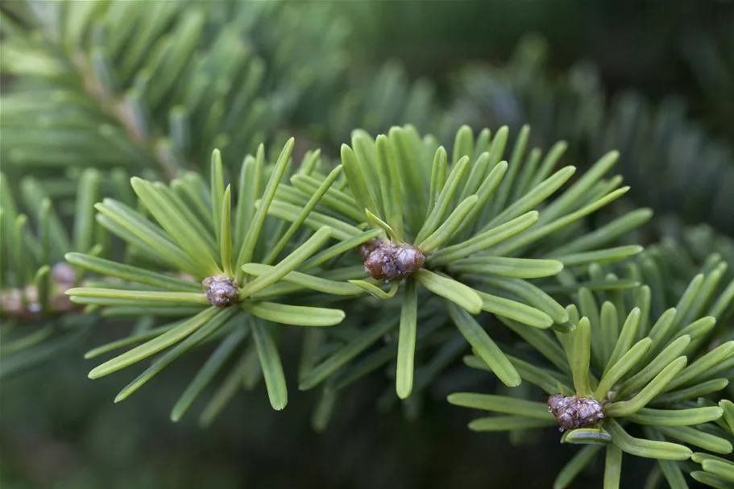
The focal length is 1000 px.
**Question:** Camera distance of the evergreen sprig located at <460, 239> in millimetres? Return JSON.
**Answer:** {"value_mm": 142}

